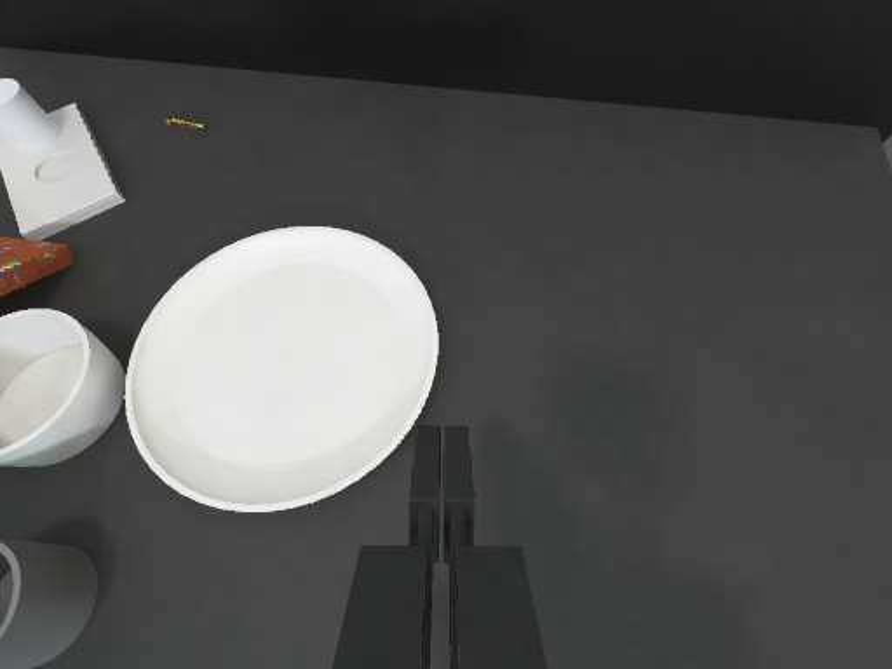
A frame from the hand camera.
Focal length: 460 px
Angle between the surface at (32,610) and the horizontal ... 89°
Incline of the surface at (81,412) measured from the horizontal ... 84°
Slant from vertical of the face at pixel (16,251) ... 58°
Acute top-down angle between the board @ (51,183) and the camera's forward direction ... 30°
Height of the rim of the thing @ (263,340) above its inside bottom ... 0.4in
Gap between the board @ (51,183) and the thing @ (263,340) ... 3.9in
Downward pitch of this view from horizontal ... 63°
